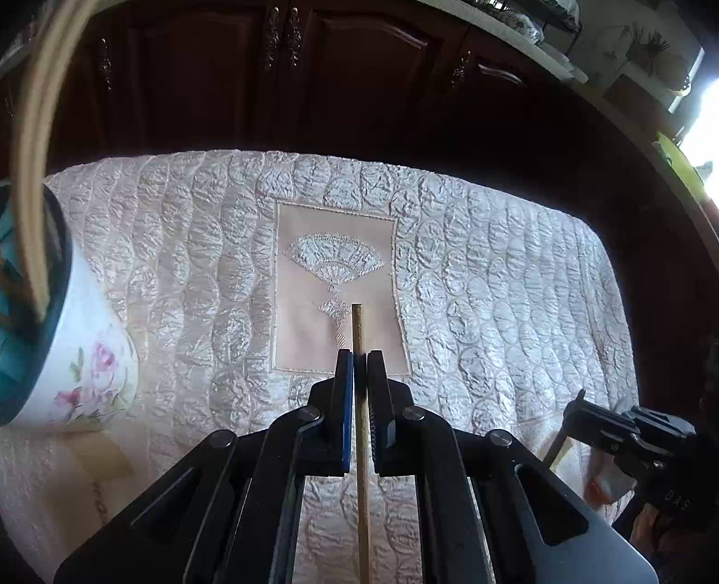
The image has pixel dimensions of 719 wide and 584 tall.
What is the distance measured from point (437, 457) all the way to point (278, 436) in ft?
0.142

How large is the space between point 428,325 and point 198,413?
19.2 cm

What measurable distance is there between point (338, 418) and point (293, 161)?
0.684 ft

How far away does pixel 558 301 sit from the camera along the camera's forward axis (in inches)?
11.43

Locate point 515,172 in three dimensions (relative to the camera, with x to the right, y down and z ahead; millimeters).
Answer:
(552, -421, 826)

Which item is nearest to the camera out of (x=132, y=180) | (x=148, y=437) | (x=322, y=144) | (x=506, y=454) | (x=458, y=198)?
(x=506, y=454)

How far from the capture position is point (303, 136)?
0.642 metres

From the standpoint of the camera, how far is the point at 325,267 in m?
0.229

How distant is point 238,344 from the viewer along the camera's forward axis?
0.607 feet

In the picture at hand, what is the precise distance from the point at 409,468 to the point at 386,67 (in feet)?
2.357

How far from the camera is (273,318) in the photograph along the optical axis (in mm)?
200

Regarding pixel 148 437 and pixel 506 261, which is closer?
pixel 148 437

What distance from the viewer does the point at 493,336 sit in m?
0.246

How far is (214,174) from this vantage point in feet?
0.643

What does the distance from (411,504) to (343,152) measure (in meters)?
0.776

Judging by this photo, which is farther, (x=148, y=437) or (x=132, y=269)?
(x=132, y=269)

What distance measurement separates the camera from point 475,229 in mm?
265

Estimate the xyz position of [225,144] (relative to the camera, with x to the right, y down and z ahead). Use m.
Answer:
(-0.346, -0.381, 0.601)

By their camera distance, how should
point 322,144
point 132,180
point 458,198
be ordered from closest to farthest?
point 132,180
point 458,198
point 322,144

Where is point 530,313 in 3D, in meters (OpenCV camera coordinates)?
(0.191, 0.024, 0.273)

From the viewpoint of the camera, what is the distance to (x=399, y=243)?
24.5 cm

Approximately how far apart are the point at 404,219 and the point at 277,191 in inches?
4.41
